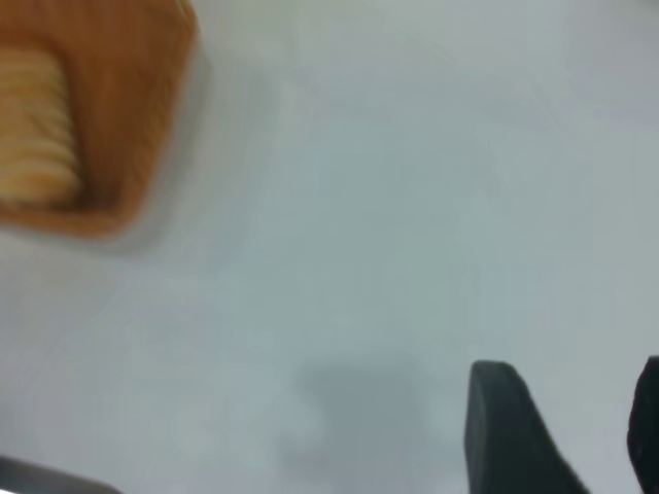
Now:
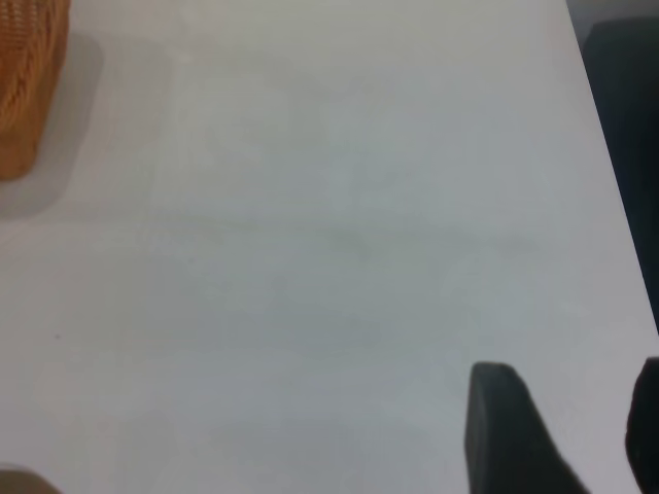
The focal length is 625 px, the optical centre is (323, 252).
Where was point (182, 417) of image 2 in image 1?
[231, 471]
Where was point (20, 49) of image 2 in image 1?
[138, 76]
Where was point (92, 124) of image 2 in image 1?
[195, 166]
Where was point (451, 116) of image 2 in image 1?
[533, 214]
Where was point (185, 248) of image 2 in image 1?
[258, 315]
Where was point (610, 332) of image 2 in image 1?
[602, 469]
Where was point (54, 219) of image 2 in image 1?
[152, 265]
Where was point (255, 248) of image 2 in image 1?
[317, 326]
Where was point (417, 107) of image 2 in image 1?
[503, 197]
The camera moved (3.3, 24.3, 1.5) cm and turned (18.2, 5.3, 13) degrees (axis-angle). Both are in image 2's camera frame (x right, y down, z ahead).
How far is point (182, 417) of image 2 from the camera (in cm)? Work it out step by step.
In image 1: (231, 471)
Lens distortion: small
Corrected for the turn = (231, 471) rotated by (-18.2, -5.3, -13) degrees = (236, 764)
Parallax in y = 764 - 417 = 347 px
Pixels from centre = 764 - 252 = 512 px
Depth = (focal length * move down - pixels from centre * move ahead) / parallax = (625 * 24.3 - 512 * 1.5) / 347 = (15187.5 - 768) / 347 = 14419.5 / 347 = 41.6 cm
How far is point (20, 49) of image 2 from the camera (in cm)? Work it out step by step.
In image 1: (138, 76)
Lens distortion: small
Corrected for the turn = (138, 76) rotated by (-18.2, -5.3, -13) degrees = (66, 328)
Parallax in y = 328 - 49 = 279 px
Pixels from centre = 328 - 252 = 76 px
Depth = (focal length * move down - pixels from centre * move ahead) / parallax = (625 * 24.3 - 76 * 1.5) / 279 = (15187.5 - 114) / 279 = 15073.5 / 279 = 54.0 cm
